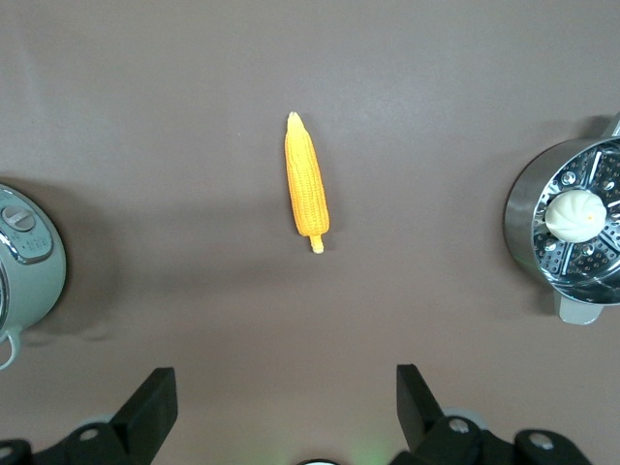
Operator: If the knob at [17, 217] and the corn at [311, 213] swapped places, which way would the knob at [17, 217] have to move across the image, right or left?
Robot: right
Operator: If this photo were flipped top-to-bottom, which side of the corn at [311, 213] would the pale loop handle at [12, 334] be on: right or left?
Robot: left
